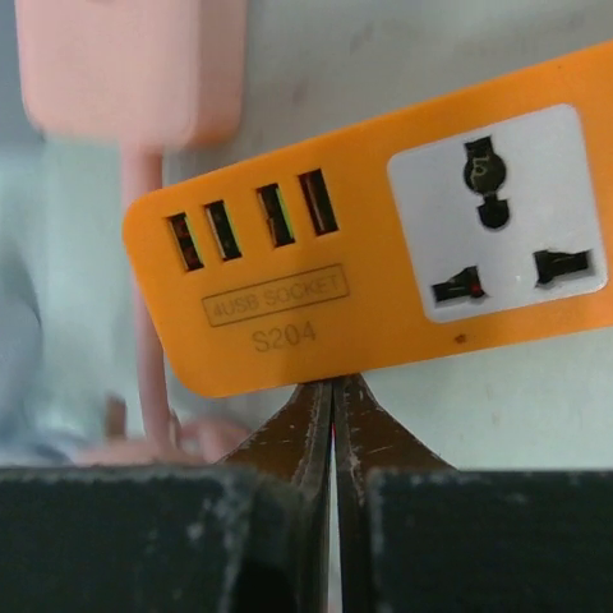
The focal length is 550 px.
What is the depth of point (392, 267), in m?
0.105
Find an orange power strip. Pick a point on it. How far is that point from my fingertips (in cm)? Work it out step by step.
Where the fingertips would meet: at (333, 372), depth ≈ 14.9 cm
Orange power strip: at (479, 222), depth ≈ 9.9 cm
Ahead = object depth - fingertip depth = 9.9 - 14.9 = -5.0 cm
Right of the fingertips ≈ 2.6 cm
Down from the fingertips ≈ -3.3 cm
Total distance = sqrt(ahead^2 + right^2 + down^2) = sqrt((-5.0)^2 + 2.6^2 + (-3.3)^2) = 6.5 cm
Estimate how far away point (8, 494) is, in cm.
3.3
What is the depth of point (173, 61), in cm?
11.0
